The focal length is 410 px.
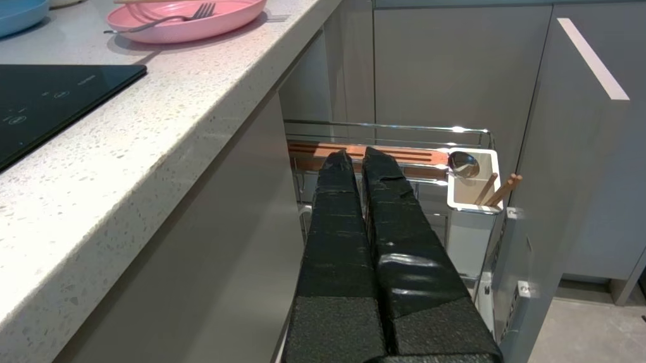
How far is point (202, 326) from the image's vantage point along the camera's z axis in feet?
1.184

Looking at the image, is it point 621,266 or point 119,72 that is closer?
point 119,72

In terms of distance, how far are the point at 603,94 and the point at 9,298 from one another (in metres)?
0.540

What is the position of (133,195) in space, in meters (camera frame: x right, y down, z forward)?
(-0.110, 0.008, 0.238)

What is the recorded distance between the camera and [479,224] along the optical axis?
611mm

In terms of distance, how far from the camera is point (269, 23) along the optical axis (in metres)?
0.481

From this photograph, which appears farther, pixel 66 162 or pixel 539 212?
pixel 539 212

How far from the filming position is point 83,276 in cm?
20.7

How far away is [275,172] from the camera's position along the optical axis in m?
0.510

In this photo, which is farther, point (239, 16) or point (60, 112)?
point (239, 16)

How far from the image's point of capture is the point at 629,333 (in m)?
0.978

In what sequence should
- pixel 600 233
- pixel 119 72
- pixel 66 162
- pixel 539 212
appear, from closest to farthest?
1. pixel 66 162
2. pixel 119 72
3. pixel 539 212
4. pixel 600 233

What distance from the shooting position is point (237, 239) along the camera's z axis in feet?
1.376

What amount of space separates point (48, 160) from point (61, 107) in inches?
2.95

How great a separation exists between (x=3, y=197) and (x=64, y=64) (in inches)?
8.64

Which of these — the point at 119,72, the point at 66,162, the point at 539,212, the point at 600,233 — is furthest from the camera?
the point at 600,233

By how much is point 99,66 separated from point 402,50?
576mm

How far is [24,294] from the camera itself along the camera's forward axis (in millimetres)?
178

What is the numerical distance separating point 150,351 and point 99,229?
0.122 meters

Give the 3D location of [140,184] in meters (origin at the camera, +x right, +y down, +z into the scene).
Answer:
(-0.108, 0.002, 0.243)

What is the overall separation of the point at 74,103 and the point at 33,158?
0.070 m

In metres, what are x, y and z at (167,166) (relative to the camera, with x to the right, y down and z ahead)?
(-0.101, -0.010, 0.268)

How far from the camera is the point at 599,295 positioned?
1.081 m
